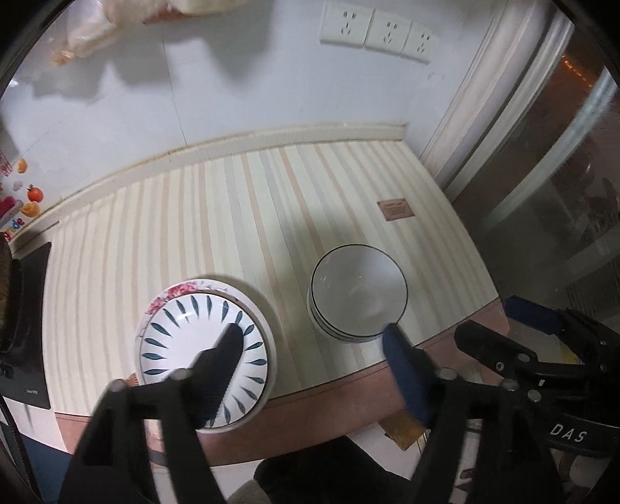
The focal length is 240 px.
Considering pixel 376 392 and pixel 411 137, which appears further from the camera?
pixel 411 137

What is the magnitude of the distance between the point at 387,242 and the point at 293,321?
0.21m

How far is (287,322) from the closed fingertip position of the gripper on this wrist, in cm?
20.7

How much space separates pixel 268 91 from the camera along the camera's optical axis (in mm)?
351

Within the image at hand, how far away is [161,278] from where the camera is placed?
326 mm

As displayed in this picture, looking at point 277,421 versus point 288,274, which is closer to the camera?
point 277,421

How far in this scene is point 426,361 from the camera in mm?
80

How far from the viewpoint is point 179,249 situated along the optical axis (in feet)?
1.15

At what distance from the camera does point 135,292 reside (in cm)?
30.9

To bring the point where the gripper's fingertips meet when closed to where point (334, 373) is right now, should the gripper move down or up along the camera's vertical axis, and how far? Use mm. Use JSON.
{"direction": "down", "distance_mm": 120}

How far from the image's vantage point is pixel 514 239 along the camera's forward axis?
42.4cm

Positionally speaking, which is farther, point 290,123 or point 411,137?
point 411,137

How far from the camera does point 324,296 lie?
349 millimetres

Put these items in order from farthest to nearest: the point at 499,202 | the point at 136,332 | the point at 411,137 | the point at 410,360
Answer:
the point at 411,137
the point at 499,202
the point at 136,332
the point at 410,360

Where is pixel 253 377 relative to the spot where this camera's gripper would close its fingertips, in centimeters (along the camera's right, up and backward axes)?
(-7.3, -10.5, -13.2)

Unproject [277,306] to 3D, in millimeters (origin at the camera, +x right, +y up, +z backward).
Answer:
(-51, -62, -336)

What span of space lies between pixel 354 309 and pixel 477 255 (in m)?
0.32

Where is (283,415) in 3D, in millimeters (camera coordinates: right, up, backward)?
(-40, -205, -273)

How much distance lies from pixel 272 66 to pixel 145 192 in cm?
35.0

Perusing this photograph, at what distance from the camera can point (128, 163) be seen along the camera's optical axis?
0.35 meters

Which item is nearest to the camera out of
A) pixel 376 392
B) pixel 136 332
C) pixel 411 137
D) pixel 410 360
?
pixel 410 360

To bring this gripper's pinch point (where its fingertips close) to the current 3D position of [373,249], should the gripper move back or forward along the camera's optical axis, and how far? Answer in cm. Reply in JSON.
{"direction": "forward", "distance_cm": 15.1}

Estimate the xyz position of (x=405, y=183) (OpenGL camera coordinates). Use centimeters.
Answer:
(20.5, 17.7, -48.0)

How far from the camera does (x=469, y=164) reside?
461mm

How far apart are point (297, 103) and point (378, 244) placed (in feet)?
1.06

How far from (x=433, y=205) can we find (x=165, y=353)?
57.0 cm

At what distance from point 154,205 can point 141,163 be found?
0.363 ft
